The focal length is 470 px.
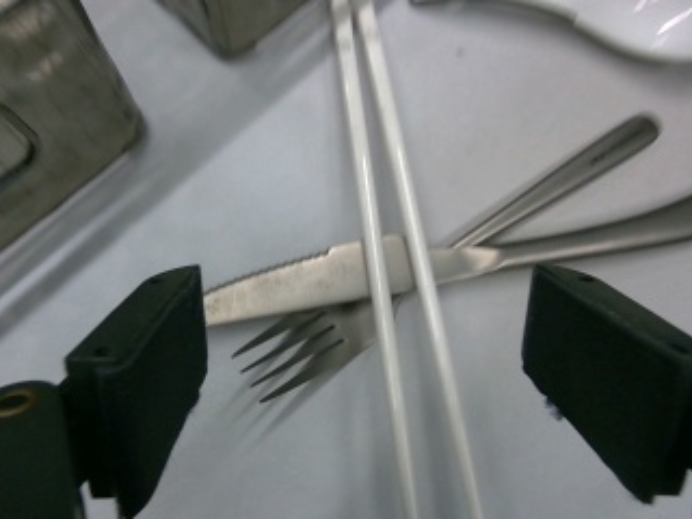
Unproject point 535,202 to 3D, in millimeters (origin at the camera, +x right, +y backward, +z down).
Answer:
(73, -184, -22)

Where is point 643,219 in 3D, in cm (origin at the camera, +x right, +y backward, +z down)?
(11.4, -18.4, -1.5)

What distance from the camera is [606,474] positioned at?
166 mm

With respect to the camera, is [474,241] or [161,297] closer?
[161,297]

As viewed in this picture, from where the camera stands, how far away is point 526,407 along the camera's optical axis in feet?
0.553

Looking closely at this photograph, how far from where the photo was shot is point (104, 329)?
0.230 ft

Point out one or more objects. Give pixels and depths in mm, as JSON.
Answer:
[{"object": "knife", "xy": [301, 277], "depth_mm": 162}, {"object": "fork", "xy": [301, 351], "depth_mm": 163}]

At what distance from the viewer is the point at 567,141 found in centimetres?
19.4

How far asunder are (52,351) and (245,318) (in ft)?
0.223

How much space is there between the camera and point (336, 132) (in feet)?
0.608

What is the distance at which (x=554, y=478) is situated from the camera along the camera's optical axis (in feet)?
0.538

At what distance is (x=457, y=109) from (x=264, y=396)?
0.442 feet

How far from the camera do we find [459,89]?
19.5 centimetres

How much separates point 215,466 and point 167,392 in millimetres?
91

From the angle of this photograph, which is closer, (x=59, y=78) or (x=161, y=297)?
(x=161, y=297)

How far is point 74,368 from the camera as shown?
6.2 centimetres

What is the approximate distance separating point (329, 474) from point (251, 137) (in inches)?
4.97

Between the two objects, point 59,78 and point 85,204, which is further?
point 85,204
